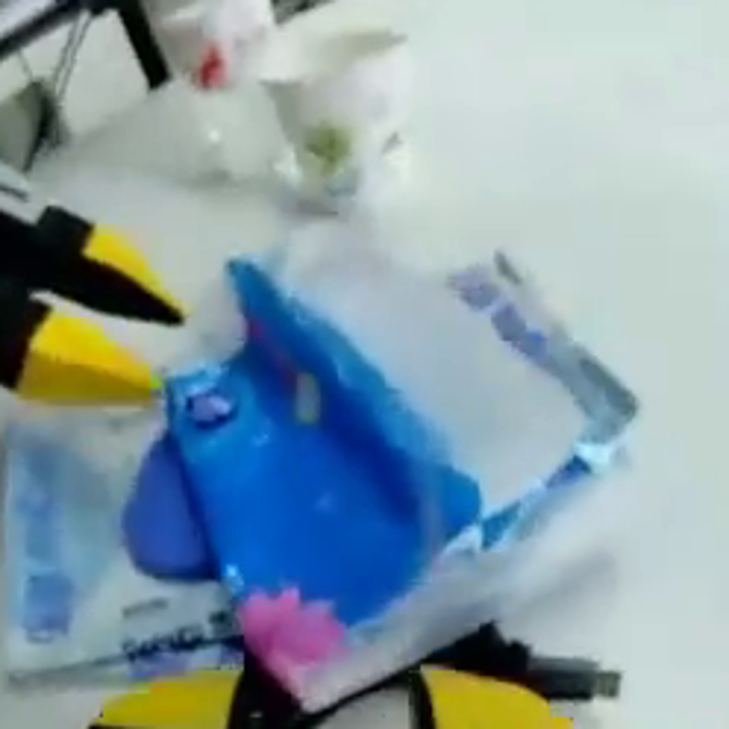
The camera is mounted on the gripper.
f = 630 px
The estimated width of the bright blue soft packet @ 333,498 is 6 cm.
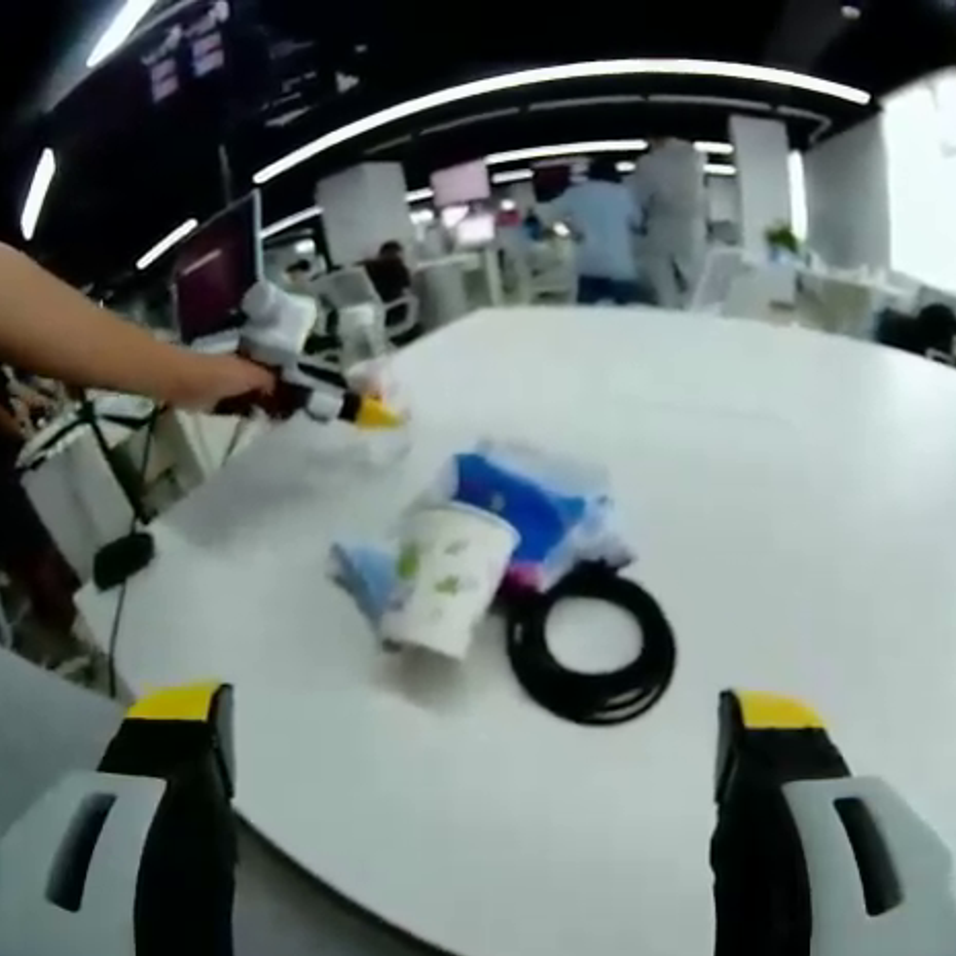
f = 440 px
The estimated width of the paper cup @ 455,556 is 6 cm.
